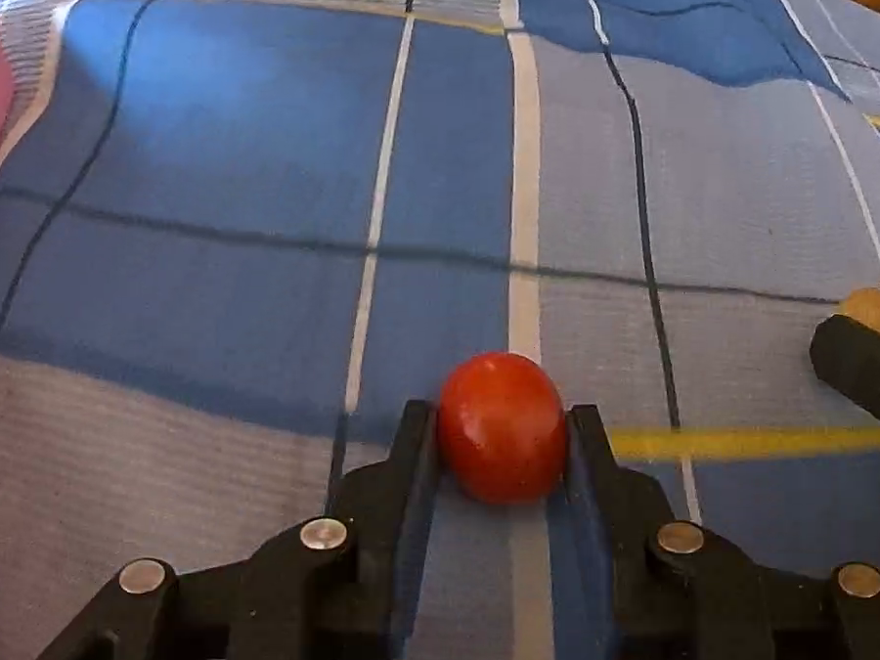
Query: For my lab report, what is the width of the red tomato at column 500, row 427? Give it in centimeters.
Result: Looks like 2.5 cm.
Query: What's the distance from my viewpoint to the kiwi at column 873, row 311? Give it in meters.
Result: Its depth is about 0.145 m.
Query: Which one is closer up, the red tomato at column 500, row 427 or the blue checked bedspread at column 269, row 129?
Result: The closer one is the red tomato.
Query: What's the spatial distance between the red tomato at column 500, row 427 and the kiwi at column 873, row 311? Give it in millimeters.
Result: Roughly 113 mm.
